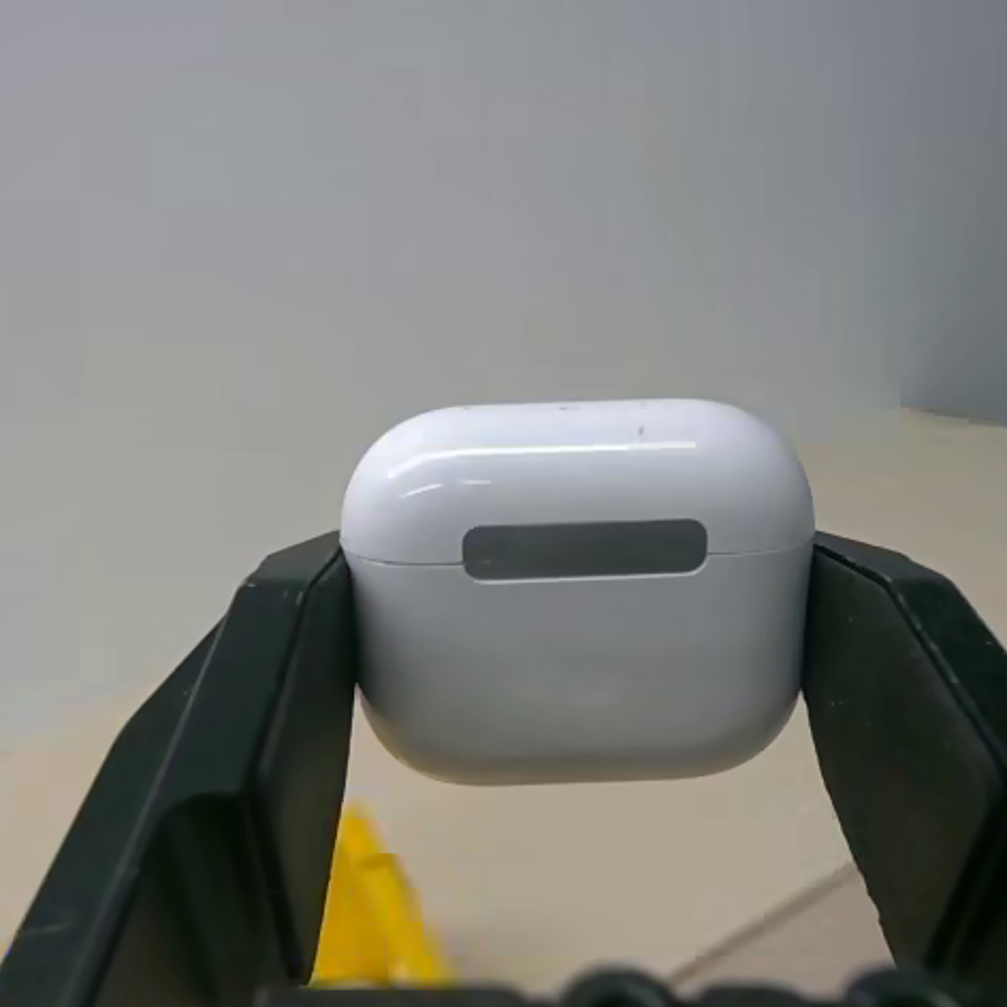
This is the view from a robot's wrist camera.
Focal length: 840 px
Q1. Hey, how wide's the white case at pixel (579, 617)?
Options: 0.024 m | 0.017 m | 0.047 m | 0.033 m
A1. 0.047 m

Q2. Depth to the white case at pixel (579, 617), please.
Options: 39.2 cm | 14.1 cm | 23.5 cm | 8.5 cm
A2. 8.5 cm

